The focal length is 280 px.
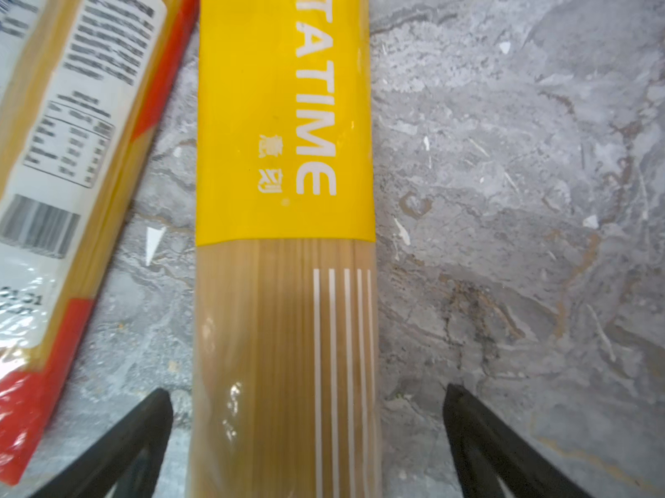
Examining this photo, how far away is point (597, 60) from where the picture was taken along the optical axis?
141 mm

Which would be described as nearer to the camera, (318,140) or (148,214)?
(318,140)

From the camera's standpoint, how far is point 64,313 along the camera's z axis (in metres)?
0.115

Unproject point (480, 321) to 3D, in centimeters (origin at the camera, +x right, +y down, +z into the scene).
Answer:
(6.4, 3.0, 12.9)

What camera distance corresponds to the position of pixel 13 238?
0.105 m

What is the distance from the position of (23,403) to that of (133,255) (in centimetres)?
7.3

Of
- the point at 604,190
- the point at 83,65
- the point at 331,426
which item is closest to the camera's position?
the point at 331,426

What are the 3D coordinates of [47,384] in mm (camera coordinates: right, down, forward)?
(-130, 58, 115)

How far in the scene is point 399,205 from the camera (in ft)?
0.443

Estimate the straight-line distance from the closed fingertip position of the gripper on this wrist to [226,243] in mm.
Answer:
58

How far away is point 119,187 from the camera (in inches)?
4.91

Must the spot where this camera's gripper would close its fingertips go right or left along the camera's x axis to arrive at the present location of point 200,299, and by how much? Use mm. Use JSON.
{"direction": "left", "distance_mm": 39}

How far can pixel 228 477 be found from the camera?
0.289 feet

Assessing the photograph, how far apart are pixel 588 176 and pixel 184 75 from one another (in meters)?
0.202

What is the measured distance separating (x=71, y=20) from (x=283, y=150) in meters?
0.121

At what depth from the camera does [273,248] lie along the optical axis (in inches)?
3.77

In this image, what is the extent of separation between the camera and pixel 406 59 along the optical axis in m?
0.142

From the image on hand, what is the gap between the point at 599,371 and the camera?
0.127 m

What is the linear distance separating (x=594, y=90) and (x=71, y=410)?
0.941 ft

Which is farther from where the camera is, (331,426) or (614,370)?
(614,370)

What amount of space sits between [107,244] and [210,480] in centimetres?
10.8

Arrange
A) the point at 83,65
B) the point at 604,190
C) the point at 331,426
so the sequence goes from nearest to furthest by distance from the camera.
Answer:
the point at 331,426, the point at 83,65, the point at 604,190

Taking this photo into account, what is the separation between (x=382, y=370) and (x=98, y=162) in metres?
0.156

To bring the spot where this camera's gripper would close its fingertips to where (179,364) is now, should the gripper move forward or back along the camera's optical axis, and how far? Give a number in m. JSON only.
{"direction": "forward", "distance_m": 0.033}

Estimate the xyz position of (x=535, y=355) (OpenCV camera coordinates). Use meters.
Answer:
(0.085, 0.042, 0.128)

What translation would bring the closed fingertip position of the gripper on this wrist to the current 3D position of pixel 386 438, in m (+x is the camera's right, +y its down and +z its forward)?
(0.033, 0.028, 0.030)
